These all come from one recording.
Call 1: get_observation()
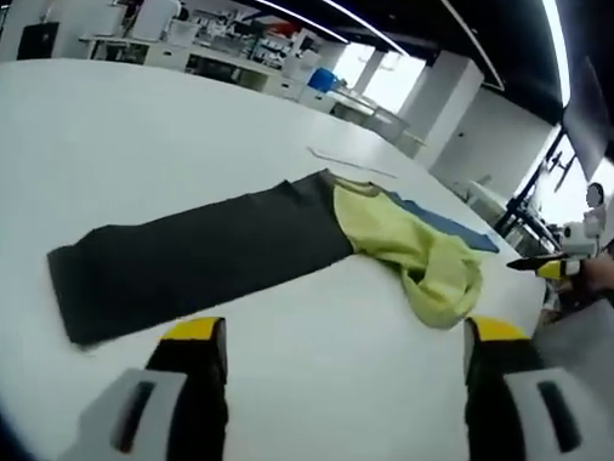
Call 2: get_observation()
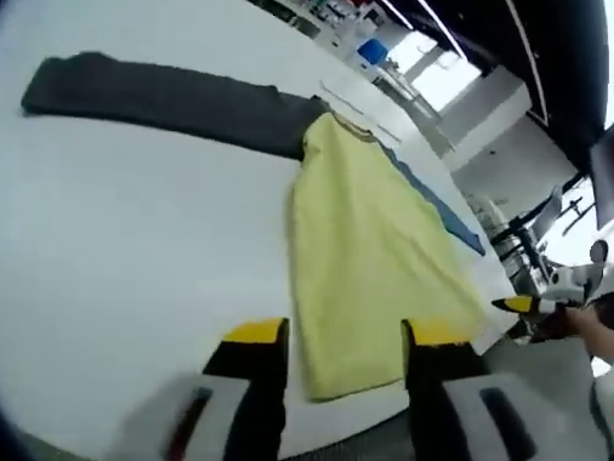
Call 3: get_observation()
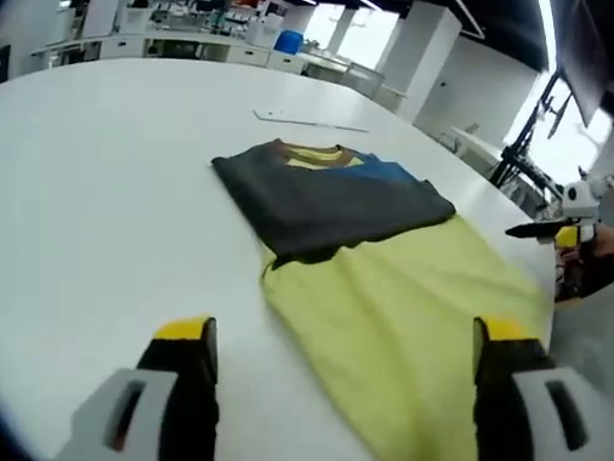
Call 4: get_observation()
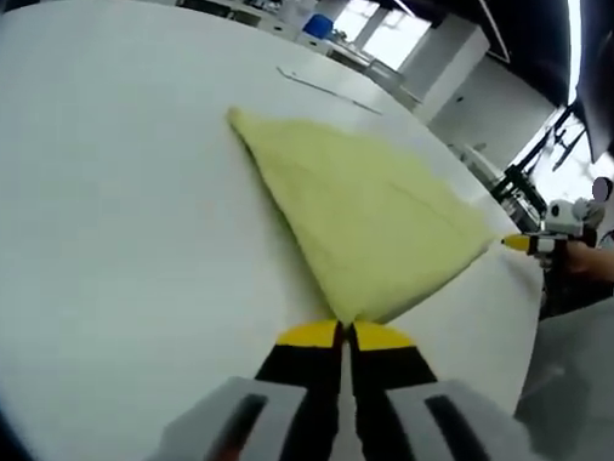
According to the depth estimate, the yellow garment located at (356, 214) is 8.0 inches from the camera.
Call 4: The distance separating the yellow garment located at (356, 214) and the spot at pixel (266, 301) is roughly 4.3 inches.
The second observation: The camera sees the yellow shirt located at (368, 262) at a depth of 9.7 inches.
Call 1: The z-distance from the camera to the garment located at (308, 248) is 11.3 inches.
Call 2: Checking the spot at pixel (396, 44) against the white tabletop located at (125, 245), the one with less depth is the white tabletop located at (125, 245).
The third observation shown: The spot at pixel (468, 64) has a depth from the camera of 137.4 inches.
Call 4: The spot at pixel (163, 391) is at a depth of 2.9 inches.
